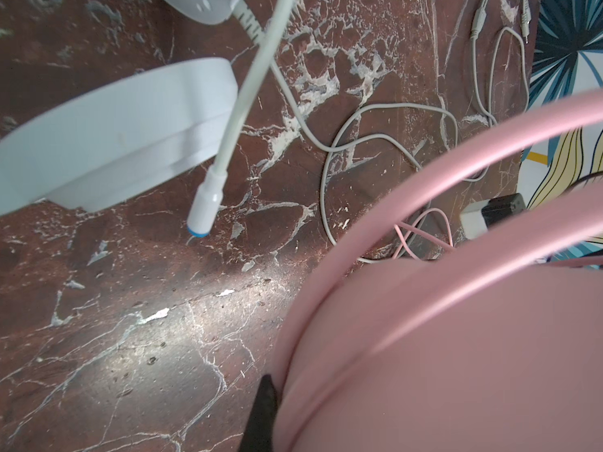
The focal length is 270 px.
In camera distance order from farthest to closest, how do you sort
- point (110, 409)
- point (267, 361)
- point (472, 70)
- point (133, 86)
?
point (472, 70) → point (267, 361) → point (110, 409) → point (133, 86)

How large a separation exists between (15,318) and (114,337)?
53mm

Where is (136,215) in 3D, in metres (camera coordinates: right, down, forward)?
(-0.108, -0.006, 0.170)

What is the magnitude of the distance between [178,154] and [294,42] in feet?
0.57

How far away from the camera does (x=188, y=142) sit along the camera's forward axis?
9.6cm

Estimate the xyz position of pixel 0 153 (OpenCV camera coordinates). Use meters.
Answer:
(-0.098, -0.022, 0.082)

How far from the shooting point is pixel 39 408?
0.15 metres

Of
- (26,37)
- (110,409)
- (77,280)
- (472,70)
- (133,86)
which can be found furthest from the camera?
(472,70)

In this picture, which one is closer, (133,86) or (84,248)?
(133,86)

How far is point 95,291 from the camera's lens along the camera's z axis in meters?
0.16

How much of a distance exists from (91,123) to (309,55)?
0.20m

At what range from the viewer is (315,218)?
0.27m

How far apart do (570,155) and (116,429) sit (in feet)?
2.58

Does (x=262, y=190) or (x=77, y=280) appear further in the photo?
(x=262, y=190)

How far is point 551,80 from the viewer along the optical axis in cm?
55.9

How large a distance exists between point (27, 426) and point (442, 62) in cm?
49.6

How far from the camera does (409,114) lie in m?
0.33

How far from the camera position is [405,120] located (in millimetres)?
328

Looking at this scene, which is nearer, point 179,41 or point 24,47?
point 24,47

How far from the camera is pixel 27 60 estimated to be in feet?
0.42

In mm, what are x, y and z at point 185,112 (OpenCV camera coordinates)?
(-39, -36, 90)

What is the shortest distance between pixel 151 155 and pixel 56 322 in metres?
0.14

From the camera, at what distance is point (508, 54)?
45.9 cm
